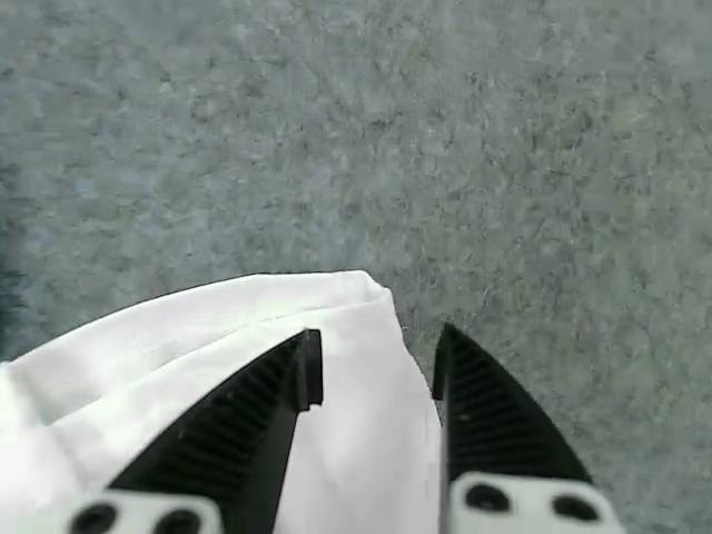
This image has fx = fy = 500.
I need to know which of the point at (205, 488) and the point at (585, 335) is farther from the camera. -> The point at (585, 335) is more distant.
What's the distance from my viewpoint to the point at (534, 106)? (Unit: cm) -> Roughly 18.3 centimeters.
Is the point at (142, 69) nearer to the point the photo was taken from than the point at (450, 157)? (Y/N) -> Y
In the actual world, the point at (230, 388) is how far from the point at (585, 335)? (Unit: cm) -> ~14.9 centimeters
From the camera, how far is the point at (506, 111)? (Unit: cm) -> About 18.1 centimeters from the camera.
